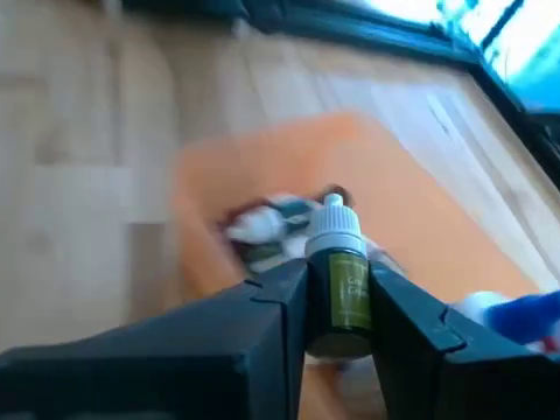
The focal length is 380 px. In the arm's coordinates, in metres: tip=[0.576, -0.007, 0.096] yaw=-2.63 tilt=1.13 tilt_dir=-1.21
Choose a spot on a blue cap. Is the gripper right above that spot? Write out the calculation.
Blue cap: pixel (523, 319)
Spot straight below the gripper: (341, 275)
Gap right in the picture: about 0.080 m
Gap up in the picture: about 0.006 m, after correcting for the viewing angle (in raw pixels, the point is below the landing spot)
Picture right, in the arm's axes = (cos(yaw), sin(yaw)) = (cos(-2.63), sin(-2.63)) = (-0.872, -0.490)
Picture up, in the arm's axes = (-sin(yaw), cos(yaw)) = (0.490, -0.872)
Move = gap right * picture right + gap up * picture up = 0.080 * (-0.872, -0.490) + 0.006 * (0.490, -0.872) = (-0.067, -0.044) m
New position = tip + move = (0.576, -0.007) + (-0.067, -0.044) = (0.509, -0.051) m
Length of the move = sqrt((-0.067)^2 + (-0.044)^2) = 0.080 m
Lined up (within 0.02 m)? 0.080 >= 0.02, so no
